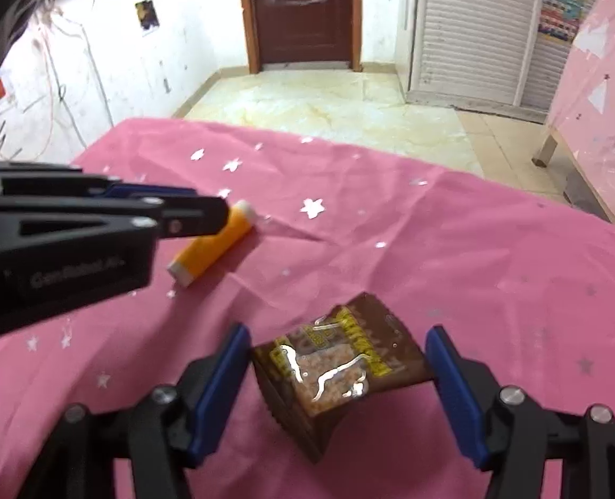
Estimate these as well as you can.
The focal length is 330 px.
Work out which of the point at (329, 159) and the point at (419, 91) is closer to the camera.
=> the point at (329, 159)
Which is the more faraway one, the point at (444, 367) or the point at (556, 218)?
=> the point at (556, 218)
please estimate depth for the point at (504, 116)
Use cm.
=> 176.4 cm
